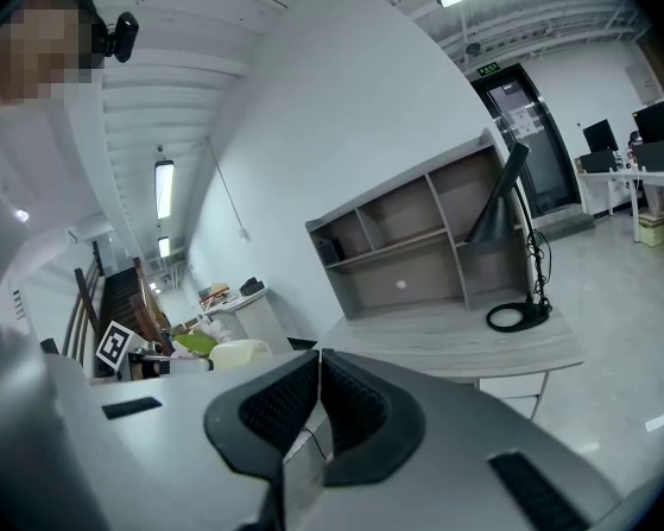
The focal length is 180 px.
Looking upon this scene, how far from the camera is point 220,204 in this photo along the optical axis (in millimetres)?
1887

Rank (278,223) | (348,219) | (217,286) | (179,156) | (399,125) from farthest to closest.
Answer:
(217,286), (179,156), (278,223), (348,219), (399,125)

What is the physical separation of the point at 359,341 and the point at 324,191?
82.3 centimetres

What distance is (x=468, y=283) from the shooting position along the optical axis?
2.282 feet

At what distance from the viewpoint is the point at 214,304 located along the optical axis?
2.266 metres

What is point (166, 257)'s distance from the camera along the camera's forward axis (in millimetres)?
3568

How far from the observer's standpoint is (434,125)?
56.4 cm

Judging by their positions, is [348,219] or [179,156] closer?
[348,219]

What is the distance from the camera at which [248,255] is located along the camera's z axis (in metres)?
1.837

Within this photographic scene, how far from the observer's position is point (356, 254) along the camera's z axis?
90.1cm

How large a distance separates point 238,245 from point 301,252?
3.425 ft

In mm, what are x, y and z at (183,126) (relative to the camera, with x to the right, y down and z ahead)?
(-1578, -1497, 1271)

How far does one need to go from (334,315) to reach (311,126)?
1288 millimetres

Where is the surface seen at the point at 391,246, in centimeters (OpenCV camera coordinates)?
(24.7, -7.9, 72.7)

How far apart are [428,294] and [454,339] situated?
0.324m

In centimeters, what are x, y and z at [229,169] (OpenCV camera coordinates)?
(-102.7, -97.6, 152.9)

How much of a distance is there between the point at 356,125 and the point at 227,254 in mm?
2178

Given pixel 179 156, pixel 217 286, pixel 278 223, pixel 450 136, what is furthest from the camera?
pixel 217 286

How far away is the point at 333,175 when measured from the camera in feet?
3.043

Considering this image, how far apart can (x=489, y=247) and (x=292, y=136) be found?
1.234 meters

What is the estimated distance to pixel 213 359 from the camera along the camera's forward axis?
0.732 ft

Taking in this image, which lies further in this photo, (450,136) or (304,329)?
(304,329)

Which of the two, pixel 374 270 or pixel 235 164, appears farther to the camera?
pixel 235 164
